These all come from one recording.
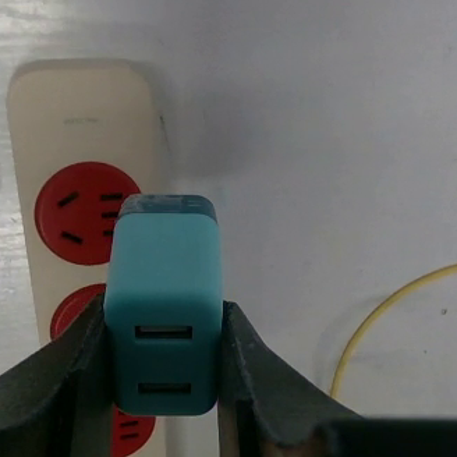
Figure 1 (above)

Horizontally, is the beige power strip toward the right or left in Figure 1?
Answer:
left
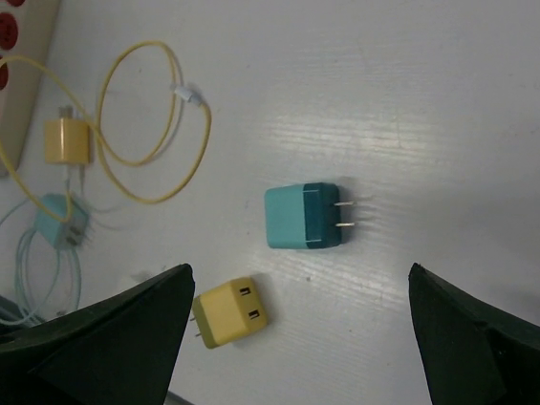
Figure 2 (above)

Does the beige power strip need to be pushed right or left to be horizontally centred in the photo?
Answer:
right
